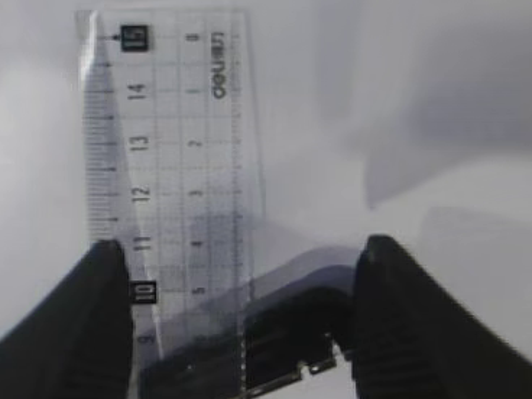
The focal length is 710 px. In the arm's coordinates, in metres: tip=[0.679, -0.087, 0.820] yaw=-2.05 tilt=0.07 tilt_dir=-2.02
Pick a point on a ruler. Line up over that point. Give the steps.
Ruler: pixel (166, 181)
Going straight down, the gripper lands at: (228, 185)
Gap right in the image: about -0.012 m
Gap up in the image: about 0.002 m
Image right, in the arm's axes = (cos(yaw), sin(yaw)) = (cos(-2.05), sin(-2.05)) = (-0.461, -0.887)
Image up, in the arm's axes = (-sin(yaw), cos(yaw)) = (0.887, -0.461)
Move = gap right * image right + gap up * image up = -0.012 * (-0.461, -0.887) + 0.002 * (0.887, -0.461) = (0.007, 0.010) m
New position = tip + move = (0.679, -0.087) + (0.007, 0.010) = (0.686, -0.077) m
Length of the move = sqrt(0.007^2 + 0.010^2) = 0.012 m
Lined up before the move (within 0.02 m)? 0.012 < 0.02, so yes
